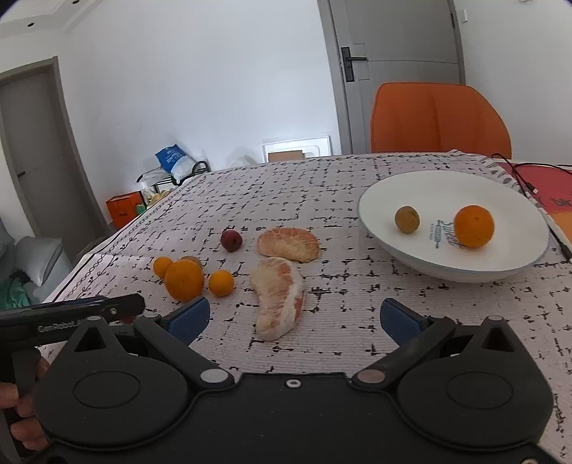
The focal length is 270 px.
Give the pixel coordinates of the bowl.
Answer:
(508,266)

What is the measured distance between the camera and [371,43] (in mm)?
1291

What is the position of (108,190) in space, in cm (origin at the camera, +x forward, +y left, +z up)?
(232.9, 198.1, 47.9)

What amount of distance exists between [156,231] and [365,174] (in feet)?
1.15

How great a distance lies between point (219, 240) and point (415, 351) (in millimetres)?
294

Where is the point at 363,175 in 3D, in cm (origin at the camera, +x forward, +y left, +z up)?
(42.8, -11.6, 10.1)

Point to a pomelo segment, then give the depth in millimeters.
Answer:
(281, 294), 206 millimeters

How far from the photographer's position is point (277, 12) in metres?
1.28

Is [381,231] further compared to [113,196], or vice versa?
[113,196]

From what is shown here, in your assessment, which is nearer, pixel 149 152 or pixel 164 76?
pixel 164 76

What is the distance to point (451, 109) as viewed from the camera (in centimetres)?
66.9

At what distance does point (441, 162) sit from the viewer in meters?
0.42

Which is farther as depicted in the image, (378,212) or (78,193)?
(78,193)

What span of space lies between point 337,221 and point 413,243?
0.10 m

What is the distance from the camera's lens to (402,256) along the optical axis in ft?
0.63

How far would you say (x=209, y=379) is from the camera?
0.179ft

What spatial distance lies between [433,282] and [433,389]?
18.1 centimetres

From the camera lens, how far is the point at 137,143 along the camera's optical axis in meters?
1.99

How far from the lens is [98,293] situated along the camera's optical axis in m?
0.26
